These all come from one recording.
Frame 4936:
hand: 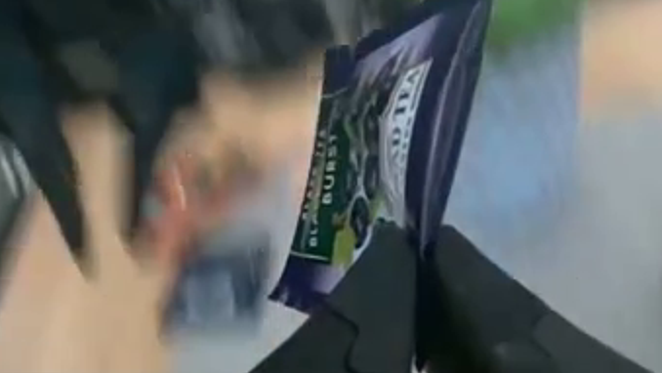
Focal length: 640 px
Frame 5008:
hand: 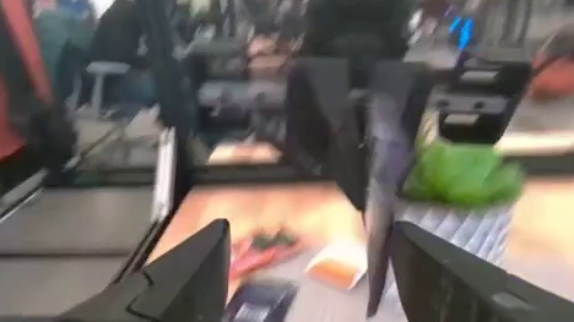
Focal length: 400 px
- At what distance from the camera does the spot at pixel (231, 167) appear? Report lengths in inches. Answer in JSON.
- {"result_in": 29.1}
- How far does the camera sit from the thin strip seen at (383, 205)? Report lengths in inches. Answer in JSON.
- {"result_in": 6.3}
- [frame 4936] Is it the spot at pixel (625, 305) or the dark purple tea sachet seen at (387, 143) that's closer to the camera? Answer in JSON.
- {"result": "dark purple tea sachet seen at (387, 143)"}
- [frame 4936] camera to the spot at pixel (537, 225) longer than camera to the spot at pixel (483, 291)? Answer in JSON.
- {"result": true}
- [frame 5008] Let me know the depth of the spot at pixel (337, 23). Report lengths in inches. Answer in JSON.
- {"result_in": 8.9}
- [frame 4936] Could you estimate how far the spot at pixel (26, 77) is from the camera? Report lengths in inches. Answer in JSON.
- {"result_in": 8.6}
